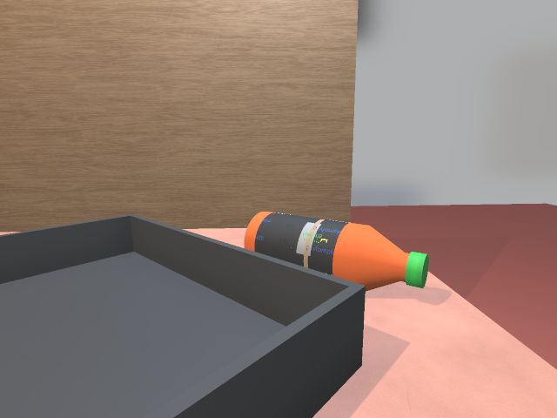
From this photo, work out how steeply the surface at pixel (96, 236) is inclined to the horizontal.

90°

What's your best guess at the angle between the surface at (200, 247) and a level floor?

90°

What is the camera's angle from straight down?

79°

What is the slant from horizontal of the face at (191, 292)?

0°

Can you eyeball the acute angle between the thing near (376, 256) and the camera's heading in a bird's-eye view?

55°

